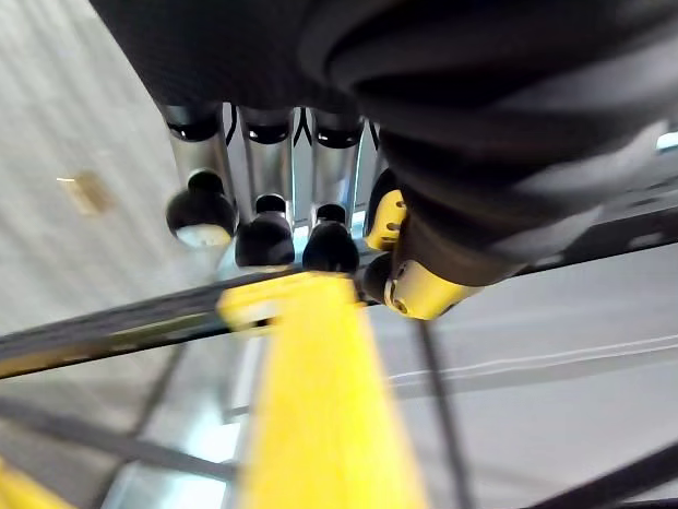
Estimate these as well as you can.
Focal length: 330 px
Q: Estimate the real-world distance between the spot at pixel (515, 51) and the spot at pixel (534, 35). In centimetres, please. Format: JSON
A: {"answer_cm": 0.3}
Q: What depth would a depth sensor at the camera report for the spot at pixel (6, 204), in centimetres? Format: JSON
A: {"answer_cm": 80.8}
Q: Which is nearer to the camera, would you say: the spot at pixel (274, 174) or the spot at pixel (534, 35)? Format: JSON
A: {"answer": "spot at pixel (534, 35)"}
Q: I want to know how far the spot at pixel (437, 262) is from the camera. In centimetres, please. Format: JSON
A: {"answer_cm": 9.3}
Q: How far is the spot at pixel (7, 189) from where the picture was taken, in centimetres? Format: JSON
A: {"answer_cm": 81.2}
